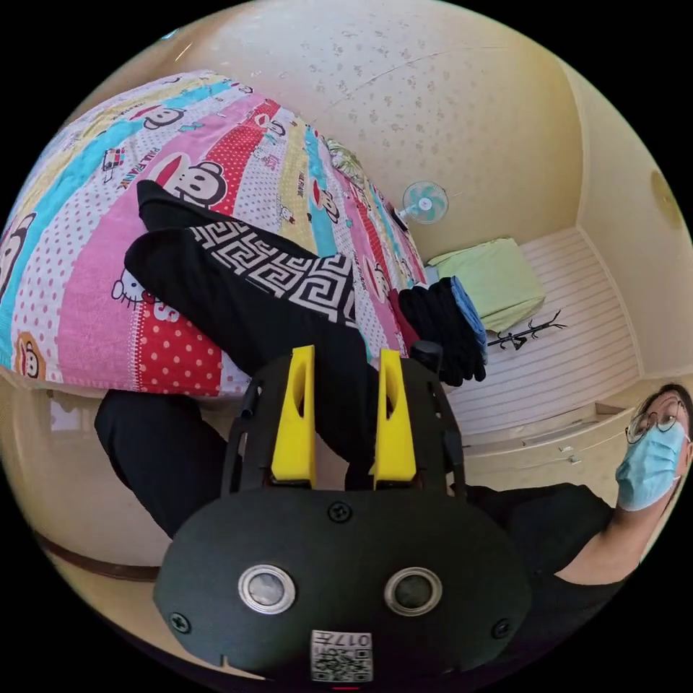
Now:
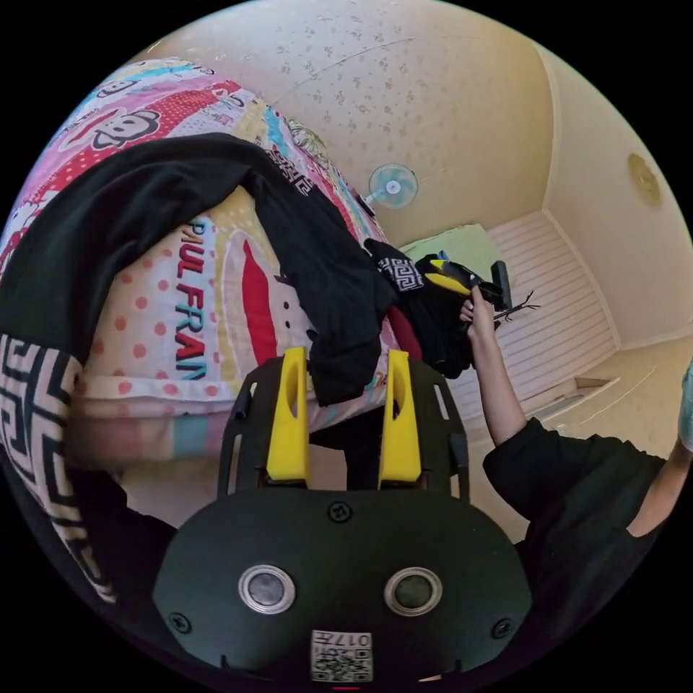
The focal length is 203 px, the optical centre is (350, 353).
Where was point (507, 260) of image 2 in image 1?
[537, 277]
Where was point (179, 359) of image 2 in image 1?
moved
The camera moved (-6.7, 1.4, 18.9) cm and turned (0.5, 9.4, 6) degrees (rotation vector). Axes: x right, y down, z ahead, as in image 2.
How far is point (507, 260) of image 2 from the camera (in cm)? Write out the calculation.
In image 1: (537, 277)
Lens distortion: too large to triangulate
Depth by eye ≈ 201.7 cm
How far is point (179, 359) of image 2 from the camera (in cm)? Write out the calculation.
In image 1: it moved, so can't triangulate
Depth by eye ≈ 9.1 cm
